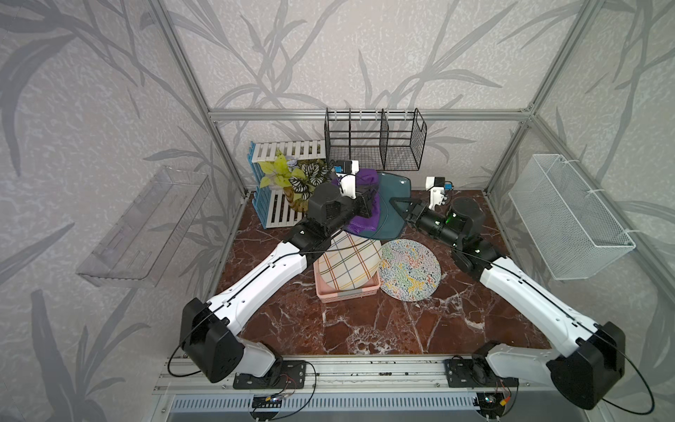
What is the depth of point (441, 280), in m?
0.933
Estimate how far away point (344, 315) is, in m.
0.862
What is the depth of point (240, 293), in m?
0.444
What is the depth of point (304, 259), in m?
0.518
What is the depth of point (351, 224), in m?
0.667
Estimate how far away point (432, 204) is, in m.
0.633
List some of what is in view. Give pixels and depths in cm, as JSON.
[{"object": "colourful mosaic round plate", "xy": [410, 270], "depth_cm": 95.9}, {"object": "blue white slatted crate", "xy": [269, 204], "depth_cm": 115.2}]
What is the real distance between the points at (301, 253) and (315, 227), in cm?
7.5
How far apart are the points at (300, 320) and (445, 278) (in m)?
0.533
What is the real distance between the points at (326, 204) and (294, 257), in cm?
12.2
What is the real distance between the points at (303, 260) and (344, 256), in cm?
46.3
